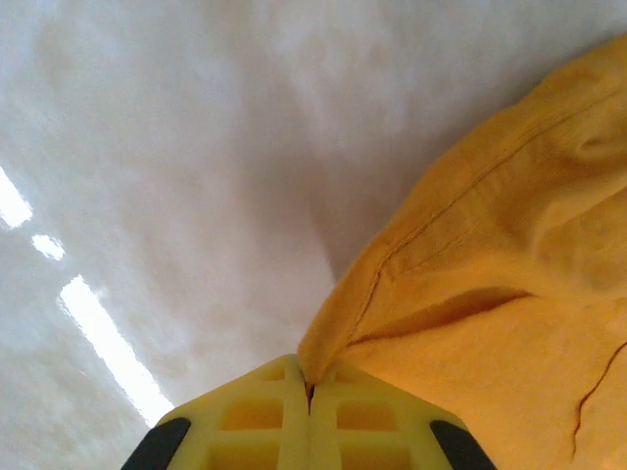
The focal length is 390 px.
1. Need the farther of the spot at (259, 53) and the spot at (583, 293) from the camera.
The spot at (583, 293)
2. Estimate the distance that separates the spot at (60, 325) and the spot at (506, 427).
18.3 centimeters
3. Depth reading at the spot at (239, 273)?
12.0 centimeters
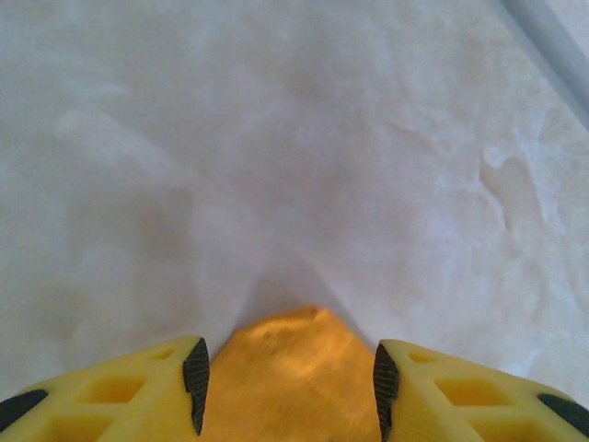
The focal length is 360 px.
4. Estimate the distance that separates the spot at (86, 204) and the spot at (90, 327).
3.3 centimeters
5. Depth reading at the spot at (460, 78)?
14.5 centimeters
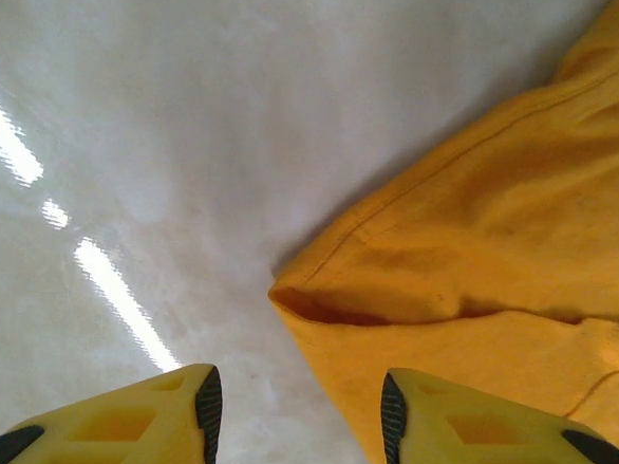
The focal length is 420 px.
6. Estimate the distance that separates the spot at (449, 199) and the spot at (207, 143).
7.5 centimeters
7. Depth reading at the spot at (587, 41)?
12.3 centimeters
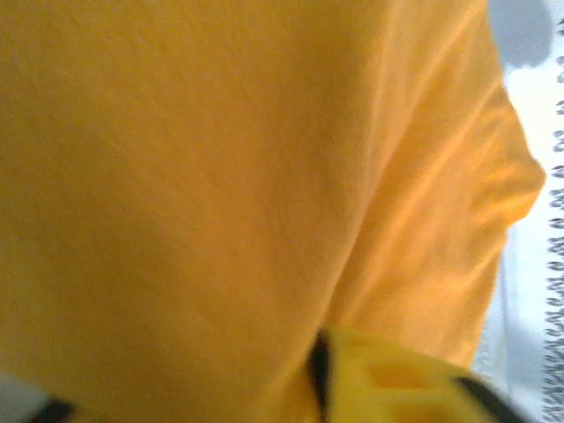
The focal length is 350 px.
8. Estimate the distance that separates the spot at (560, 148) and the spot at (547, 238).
10.3 centimeters
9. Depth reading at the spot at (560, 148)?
27.8 centimeters
